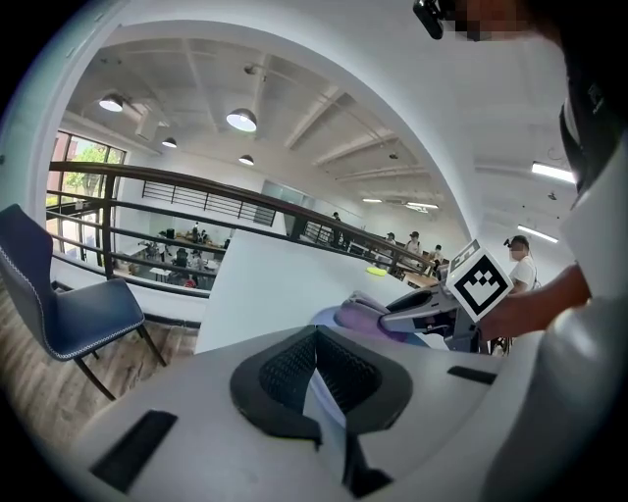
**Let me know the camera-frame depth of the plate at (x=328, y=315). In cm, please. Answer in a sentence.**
The camera sees the plate at (x=328, y=315) at a depth of 25 cm.

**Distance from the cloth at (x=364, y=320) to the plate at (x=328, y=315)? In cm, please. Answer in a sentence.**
The real-world distance between the plate at (x=328, y=315) and the cloth at (x=364, y=320) is approximately 6 cm.

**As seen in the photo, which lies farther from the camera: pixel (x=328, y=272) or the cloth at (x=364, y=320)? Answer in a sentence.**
Seen from the camera, of pixel (x=328, y=272) and the cloth at (x=364, y=320) the further one is pixel (x=328, y=272).

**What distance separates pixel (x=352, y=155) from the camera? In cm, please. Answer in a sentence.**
Pixel (x=352, y=155) has a depth from the camera of 444 cm.

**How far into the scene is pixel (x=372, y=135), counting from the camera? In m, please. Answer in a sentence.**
From where the picture was taken, pixel (x=372, y=135) is about 3.09 m away.

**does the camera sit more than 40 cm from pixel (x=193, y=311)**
yes

